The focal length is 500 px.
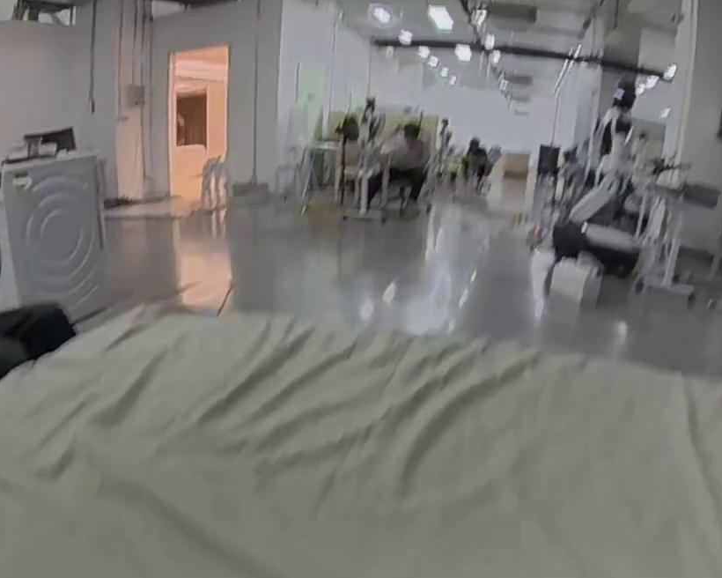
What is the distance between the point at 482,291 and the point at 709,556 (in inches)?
124.47

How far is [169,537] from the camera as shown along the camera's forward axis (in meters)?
0.47

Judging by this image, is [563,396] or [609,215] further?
[609,215]

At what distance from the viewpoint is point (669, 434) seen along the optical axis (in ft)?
2.36

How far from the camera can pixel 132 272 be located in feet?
12.38

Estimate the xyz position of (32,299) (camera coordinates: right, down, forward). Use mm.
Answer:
(-1558, -36, 2089)

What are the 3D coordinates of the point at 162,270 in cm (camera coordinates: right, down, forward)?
(-156.2, -20.1, 382.0)

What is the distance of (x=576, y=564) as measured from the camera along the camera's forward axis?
0.44 m

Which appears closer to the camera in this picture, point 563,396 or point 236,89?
point 563,396

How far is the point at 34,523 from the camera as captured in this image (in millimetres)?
459

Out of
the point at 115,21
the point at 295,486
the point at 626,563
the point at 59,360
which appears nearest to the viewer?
the point at 626,563

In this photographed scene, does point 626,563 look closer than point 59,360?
Yes

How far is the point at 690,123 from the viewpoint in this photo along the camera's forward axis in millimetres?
4420

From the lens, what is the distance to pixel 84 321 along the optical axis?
7.933 feet

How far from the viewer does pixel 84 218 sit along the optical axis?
2340 mm

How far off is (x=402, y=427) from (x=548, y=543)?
0.931 feet

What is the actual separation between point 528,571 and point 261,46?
7.15 metres

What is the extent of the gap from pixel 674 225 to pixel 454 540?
13.380ft

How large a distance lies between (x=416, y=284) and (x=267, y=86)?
14.123 ft

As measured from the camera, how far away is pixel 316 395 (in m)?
0.80

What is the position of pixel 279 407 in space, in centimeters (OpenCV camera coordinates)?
(-12.8, 17.9, 75.4)

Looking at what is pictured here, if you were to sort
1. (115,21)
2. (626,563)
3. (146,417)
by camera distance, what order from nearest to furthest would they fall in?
(626,563) < (146,417) < (115,21)

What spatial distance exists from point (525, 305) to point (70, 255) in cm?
277.0
